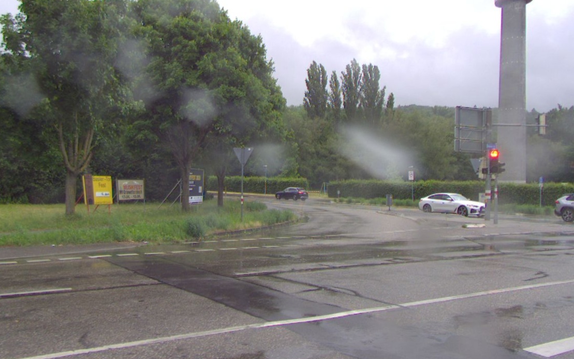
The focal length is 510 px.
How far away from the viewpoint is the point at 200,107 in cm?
2322

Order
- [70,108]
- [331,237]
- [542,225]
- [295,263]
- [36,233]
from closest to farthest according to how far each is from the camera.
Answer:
1. [295,263]
2. [36,233]
3. [331,237]
4. [70,108]
5. [542,225]

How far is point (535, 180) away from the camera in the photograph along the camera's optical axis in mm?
53703

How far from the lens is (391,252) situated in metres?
12.4

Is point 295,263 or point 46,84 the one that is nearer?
point 295,263

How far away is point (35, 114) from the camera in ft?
53.3

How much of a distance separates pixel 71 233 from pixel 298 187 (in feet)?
175

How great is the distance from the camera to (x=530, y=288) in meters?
8.10

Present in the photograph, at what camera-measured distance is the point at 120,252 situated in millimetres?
14168

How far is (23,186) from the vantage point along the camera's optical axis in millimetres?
40545

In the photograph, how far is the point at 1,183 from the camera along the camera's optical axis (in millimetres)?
38272

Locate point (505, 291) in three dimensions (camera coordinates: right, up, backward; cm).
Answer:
(306, -154, -772)

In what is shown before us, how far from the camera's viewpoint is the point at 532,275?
9273 millimetres

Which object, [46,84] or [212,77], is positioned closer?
[46,84]

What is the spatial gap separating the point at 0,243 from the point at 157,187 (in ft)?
128

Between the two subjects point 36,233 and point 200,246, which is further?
point 200,246

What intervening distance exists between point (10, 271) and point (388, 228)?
1319 centimetres

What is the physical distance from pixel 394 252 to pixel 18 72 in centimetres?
1305

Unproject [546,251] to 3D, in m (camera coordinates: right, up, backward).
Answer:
(6.26, -1.70, -13.47)

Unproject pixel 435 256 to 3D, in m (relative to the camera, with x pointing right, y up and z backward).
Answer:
(3.21, -1.64, -11.78)

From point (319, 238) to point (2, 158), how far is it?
33.4 m

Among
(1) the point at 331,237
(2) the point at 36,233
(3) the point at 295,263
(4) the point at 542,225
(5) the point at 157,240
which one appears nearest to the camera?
(3) the point at 295,263

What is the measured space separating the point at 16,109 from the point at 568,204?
30.3 m
